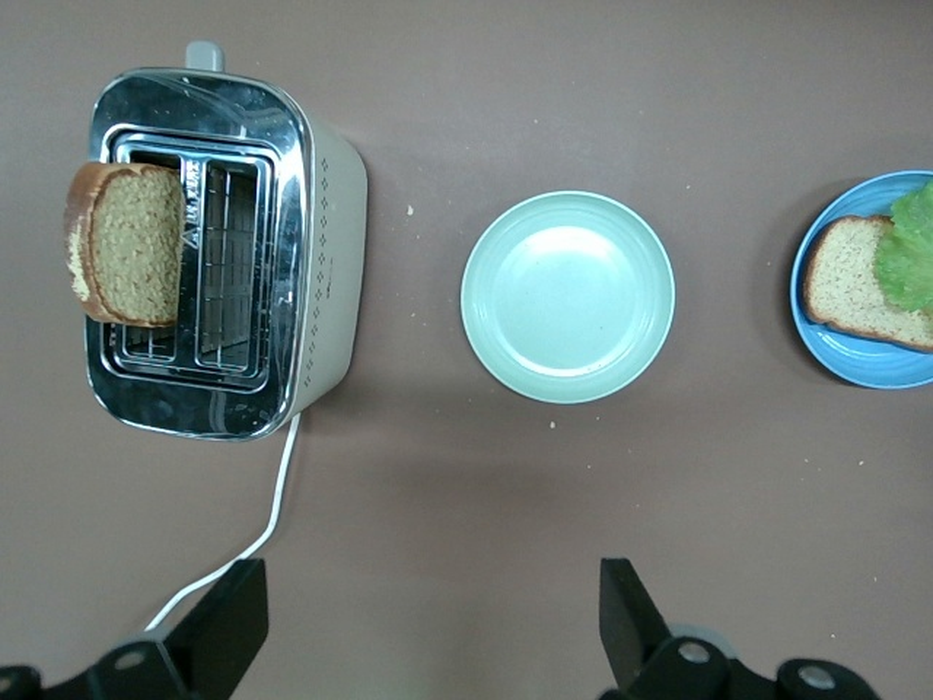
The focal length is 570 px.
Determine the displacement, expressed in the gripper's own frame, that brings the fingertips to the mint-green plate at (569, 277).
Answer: Right 103 mm; up 104 mm; forward 392 mm.
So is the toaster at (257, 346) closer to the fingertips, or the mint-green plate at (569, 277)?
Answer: The toaster.
